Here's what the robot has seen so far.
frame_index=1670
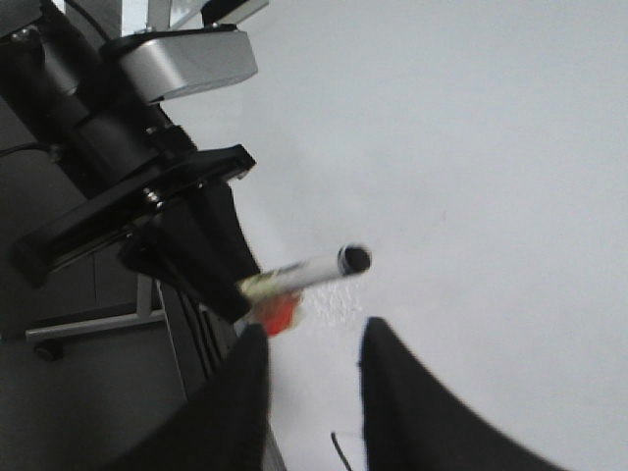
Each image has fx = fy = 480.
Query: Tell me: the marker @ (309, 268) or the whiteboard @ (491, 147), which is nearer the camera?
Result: the marker
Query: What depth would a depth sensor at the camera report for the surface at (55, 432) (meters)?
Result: Around 1.192 metres.
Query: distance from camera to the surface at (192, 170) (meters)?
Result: Close to 0.260 metres.
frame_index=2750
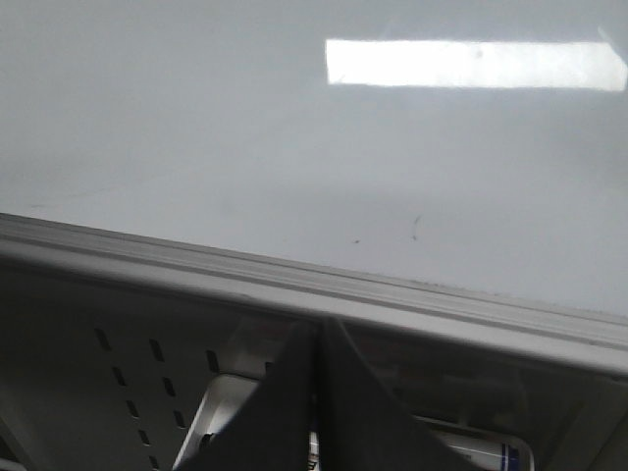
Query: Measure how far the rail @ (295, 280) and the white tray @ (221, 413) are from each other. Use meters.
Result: ~0.161 metres
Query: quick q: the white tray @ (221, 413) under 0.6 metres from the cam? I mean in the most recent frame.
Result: yes
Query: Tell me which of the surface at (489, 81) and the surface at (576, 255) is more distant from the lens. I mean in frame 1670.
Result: The surface at (489, 81) is further away.
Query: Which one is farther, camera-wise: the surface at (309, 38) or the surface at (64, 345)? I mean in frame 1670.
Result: The surface at (64, 345) is deeper.
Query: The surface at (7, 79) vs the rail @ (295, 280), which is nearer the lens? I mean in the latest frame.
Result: I'd say the rail @ (295, 280).
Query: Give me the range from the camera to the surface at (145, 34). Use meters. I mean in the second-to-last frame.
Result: 0.223 metres.
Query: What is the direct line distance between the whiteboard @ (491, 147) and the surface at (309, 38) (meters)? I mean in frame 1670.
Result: Roughly 0.329 metres.
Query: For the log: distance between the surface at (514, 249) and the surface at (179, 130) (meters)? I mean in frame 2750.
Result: About 0.154 metres, straight-line.
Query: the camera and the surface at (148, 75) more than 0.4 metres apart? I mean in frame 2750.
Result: no
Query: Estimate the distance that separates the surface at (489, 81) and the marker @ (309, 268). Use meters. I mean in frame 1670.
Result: ~0.313 metres
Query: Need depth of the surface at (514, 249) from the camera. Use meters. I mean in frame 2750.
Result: I'd say 0.192 metres.
